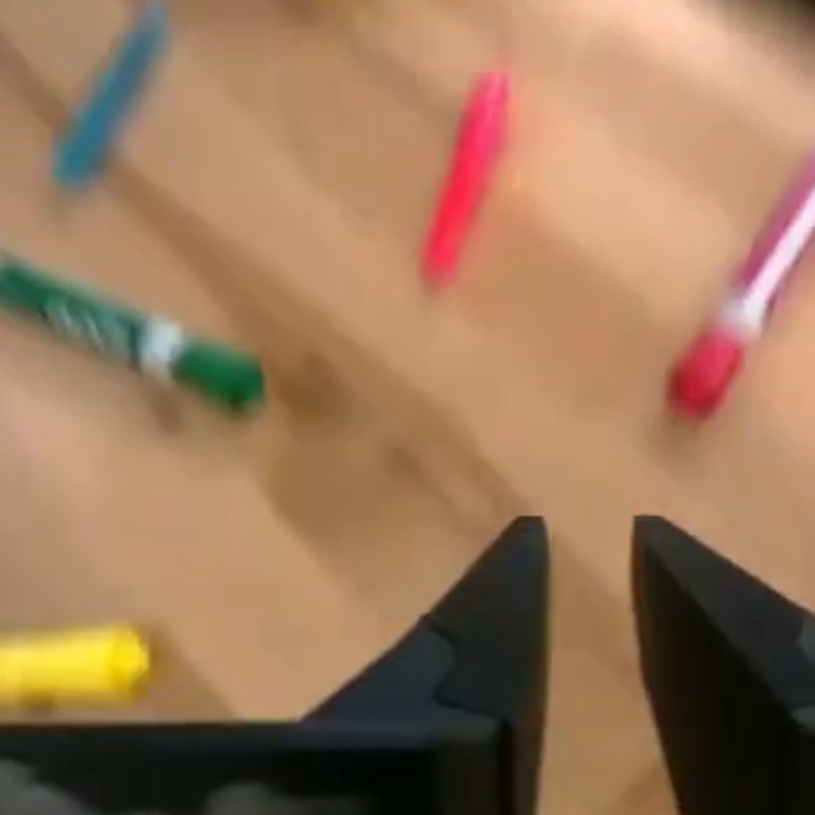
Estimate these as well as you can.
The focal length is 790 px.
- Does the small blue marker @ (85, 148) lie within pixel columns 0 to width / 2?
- Yes
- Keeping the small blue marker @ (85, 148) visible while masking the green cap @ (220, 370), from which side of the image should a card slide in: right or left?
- Right
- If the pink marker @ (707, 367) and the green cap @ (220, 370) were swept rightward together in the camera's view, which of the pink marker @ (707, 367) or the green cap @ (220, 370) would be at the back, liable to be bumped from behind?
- The green cap
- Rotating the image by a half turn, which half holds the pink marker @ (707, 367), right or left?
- Left
